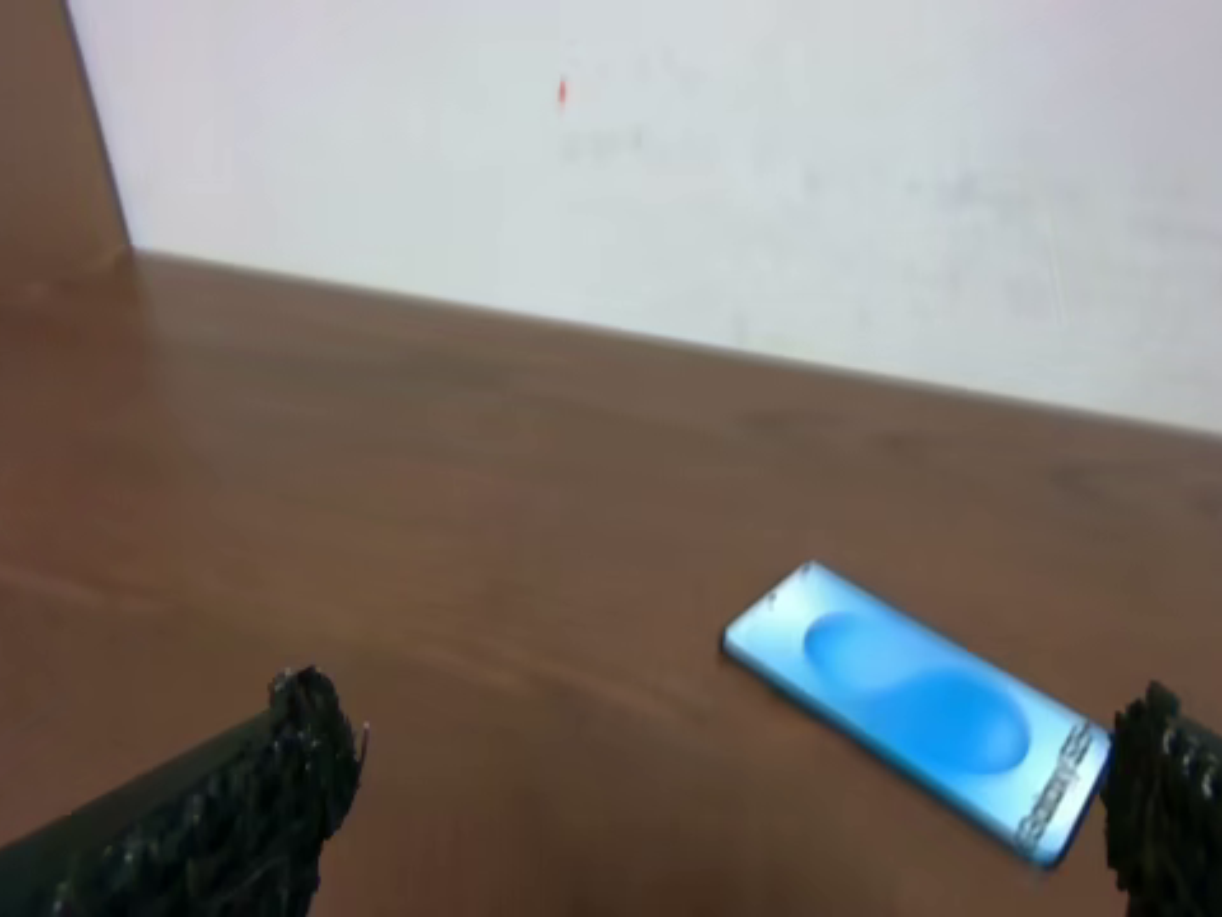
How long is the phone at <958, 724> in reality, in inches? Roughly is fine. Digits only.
6

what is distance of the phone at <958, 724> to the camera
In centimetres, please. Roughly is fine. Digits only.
34

